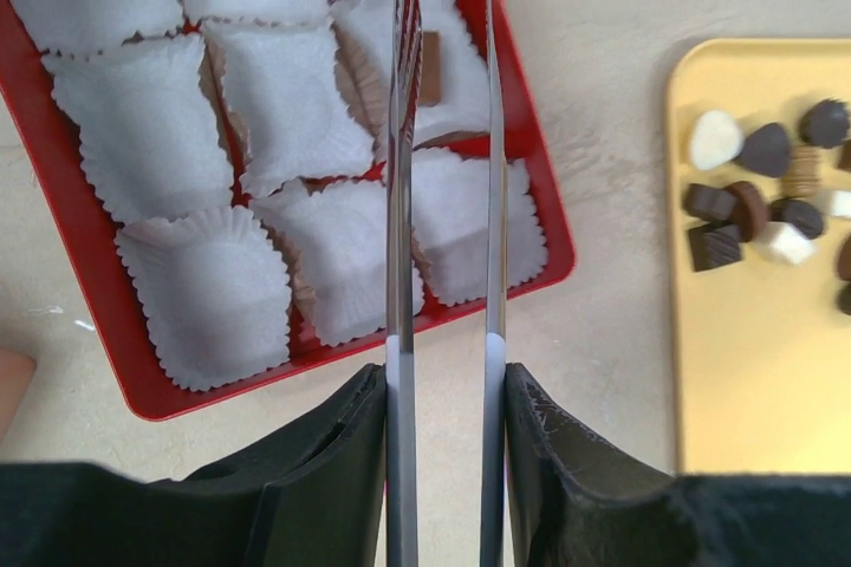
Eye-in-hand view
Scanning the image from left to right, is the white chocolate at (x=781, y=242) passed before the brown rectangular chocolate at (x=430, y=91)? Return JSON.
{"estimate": "no"}
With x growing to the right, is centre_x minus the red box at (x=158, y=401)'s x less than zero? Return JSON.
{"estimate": "no"}
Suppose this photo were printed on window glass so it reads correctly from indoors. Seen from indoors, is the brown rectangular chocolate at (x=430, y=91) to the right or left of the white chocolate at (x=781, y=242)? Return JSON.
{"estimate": "left"}
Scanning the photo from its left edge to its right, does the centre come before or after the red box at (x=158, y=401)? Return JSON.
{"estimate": "after"}
